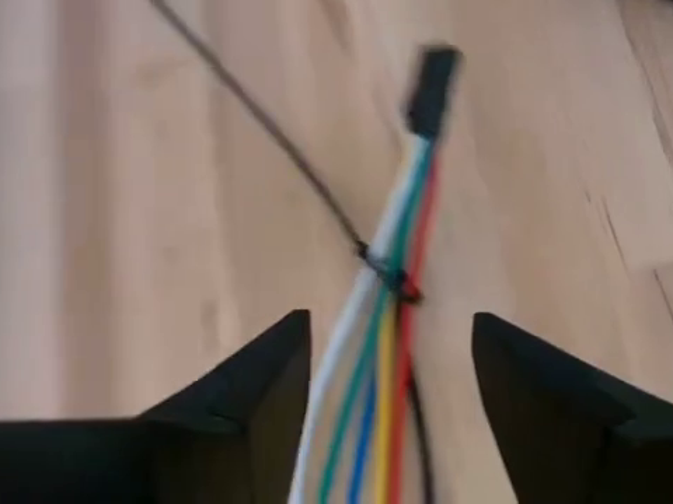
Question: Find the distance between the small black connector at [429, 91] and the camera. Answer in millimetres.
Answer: 228

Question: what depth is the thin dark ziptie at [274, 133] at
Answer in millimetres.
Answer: 232

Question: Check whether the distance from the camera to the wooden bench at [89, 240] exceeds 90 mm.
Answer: yes

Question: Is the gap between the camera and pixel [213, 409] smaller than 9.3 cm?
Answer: yes

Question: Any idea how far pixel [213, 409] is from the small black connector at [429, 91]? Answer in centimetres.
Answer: 20.6

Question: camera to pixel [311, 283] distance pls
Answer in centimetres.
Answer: 21.4

